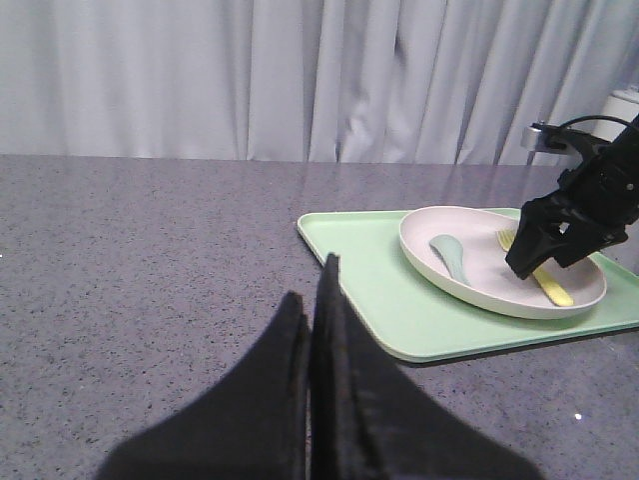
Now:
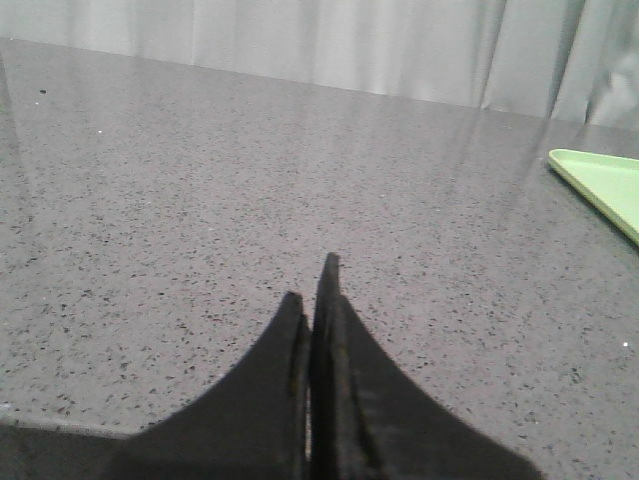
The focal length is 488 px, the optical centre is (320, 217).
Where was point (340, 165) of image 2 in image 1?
[95, 284]
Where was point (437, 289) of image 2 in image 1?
hidden
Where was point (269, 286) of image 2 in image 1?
out of view
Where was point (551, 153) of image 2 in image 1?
[300, 220]
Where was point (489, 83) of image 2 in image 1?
[250, 137]
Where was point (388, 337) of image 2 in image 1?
out of view
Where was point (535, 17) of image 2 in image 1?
[278, 78]
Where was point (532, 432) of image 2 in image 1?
out of view
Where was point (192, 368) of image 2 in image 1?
out of view
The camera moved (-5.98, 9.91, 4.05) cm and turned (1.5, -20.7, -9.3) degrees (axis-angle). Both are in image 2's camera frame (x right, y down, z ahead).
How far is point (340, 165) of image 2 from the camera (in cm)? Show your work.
Same point in image 1: (95, 284)
Lens distortion: small
With the camera's turn undone = (95, 284) rotated by (-1.5, 20.7, 9.3) degrees = (277, 270)
Parallax in y = 270 - 165 = 105 px
Pixels from centre = 270 - 217 = 53 px
Depth = (focal length · move down - pixels from centre · move ahead) / parallax = (488 · 9.91 - 53 · 4.05) / 105 = (4836.08 - 214.65) / 105 = 4621.43 / 105 = 44.0 cm
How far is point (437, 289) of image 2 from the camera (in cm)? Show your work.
Same point in image 1: hidden, so can't triangulate
Estimated depth ≈ 27.9 cm
